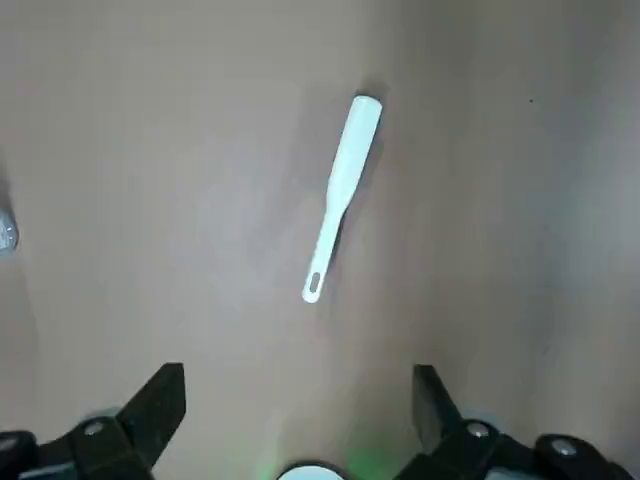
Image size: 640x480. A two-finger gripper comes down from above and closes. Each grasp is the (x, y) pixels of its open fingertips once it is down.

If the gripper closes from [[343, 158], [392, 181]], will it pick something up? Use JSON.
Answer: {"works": false, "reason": "finger_hits_object"}

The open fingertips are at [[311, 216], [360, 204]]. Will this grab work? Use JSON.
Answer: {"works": true}

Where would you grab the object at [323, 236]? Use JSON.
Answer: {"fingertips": [[318, 191], [356, 202]]}

